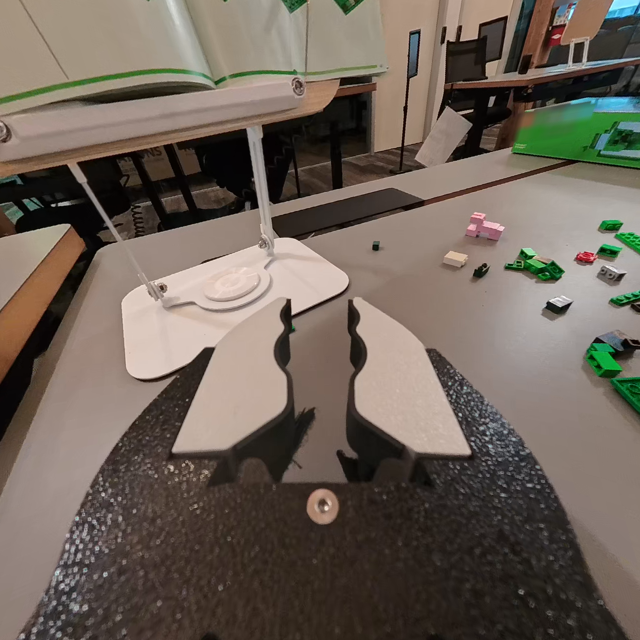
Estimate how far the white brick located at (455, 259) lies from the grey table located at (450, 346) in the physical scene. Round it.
0.13 m.

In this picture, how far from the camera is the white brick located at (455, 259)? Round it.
0.29 m.

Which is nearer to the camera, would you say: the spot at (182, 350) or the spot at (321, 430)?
The spot at (321, 430).

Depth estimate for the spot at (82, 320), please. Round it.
0.29 m.

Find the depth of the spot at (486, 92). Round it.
2.08 m.

